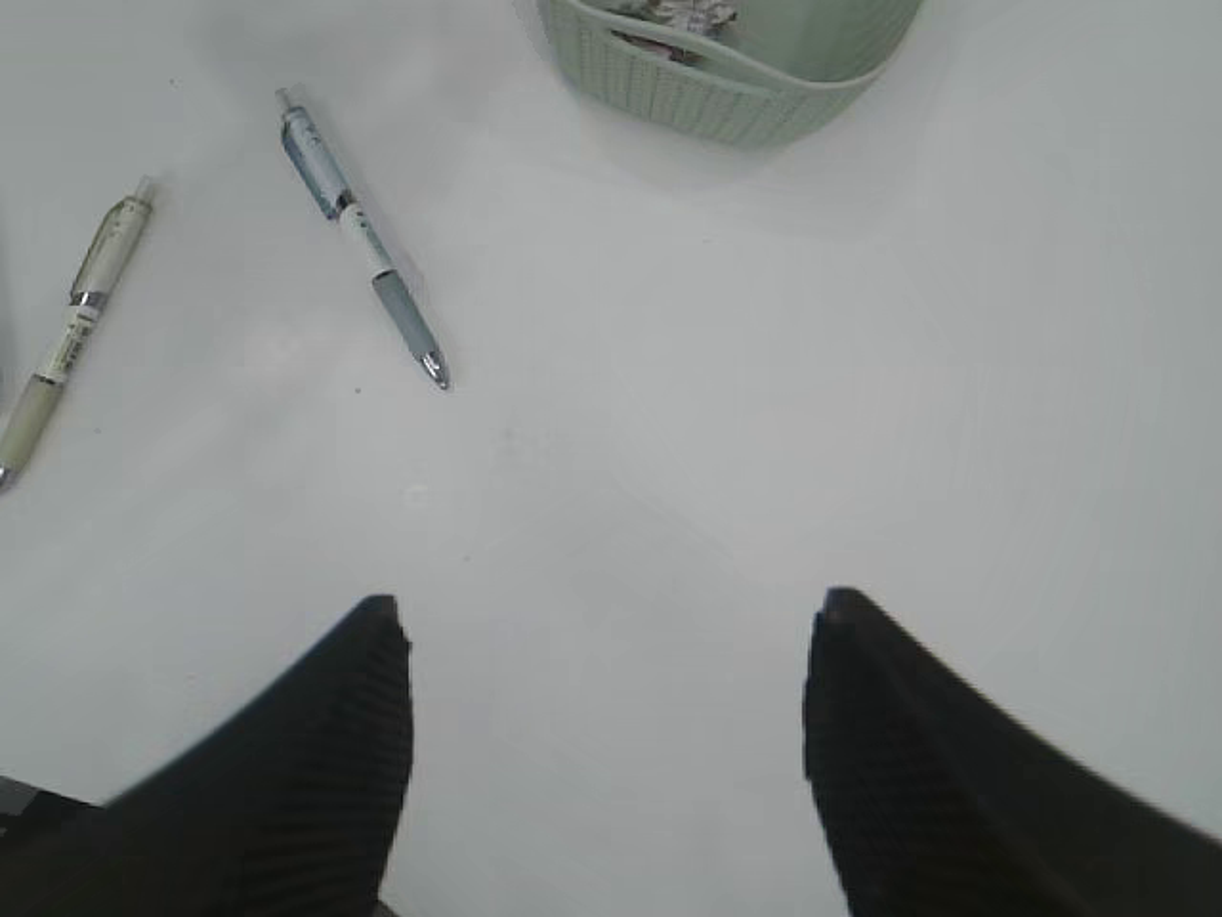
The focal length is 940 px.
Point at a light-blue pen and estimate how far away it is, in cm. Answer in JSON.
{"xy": [308, 151], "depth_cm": 41.0}
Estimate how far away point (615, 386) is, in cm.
41.5
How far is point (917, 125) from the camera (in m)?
0.44
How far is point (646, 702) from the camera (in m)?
0.40
